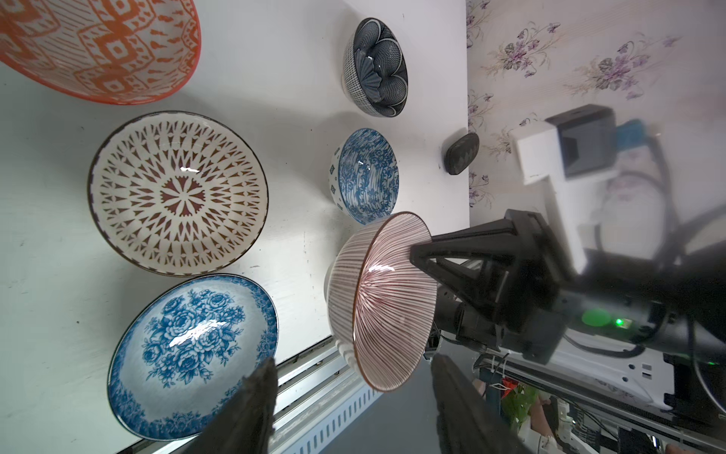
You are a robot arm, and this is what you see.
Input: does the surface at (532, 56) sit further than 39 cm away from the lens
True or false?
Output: True.
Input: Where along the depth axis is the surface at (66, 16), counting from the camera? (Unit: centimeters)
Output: 17.5 cm.
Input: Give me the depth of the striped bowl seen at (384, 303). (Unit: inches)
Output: 8.6 in.
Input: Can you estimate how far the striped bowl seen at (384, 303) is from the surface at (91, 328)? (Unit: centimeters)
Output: 22.8 cm.
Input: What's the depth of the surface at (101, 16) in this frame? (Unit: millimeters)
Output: 187 mm.
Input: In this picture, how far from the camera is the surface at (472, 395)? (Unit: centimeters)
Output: 7.3 cm.
